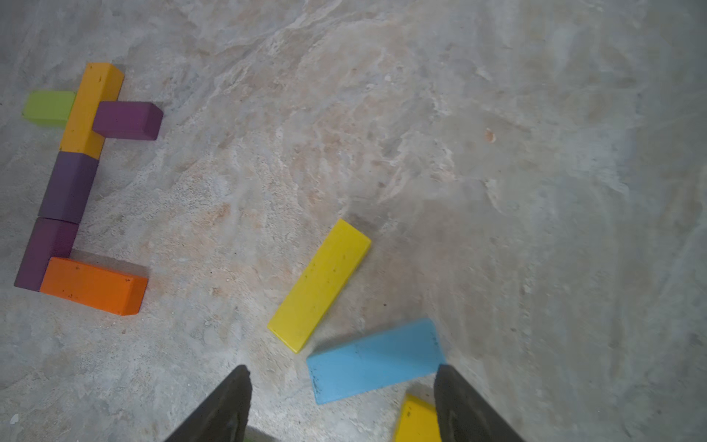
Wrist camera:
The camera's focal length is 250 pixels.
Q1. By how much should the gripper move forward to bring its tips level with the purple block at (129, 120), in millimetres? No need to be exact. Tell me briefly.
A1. Still 191 millimeters.

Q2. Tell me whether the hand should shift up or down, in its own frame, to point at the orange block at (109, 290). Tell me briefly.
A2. You'd move down.

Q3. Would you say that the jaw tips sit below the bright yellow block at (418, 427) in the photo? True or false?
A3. False.

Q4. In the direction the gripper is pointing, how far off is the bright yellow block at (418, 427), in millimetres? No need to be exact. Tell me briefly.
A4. About 24 millimeters.

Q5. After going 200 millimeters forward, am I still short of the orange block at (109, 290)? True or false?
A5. False.

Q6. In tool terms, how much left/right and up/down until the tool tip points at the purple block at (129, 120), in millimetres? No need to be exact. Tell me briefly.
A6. Jog 205 millimeters to the left and 73 millimeters up.

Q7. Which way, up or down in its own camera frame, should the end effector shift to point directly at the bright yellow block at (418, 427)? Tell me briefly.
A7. Move down in the image.

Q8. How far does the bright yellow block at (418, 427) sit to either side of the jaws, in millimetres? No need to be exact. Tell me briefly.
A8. 46 millimeters to the right.

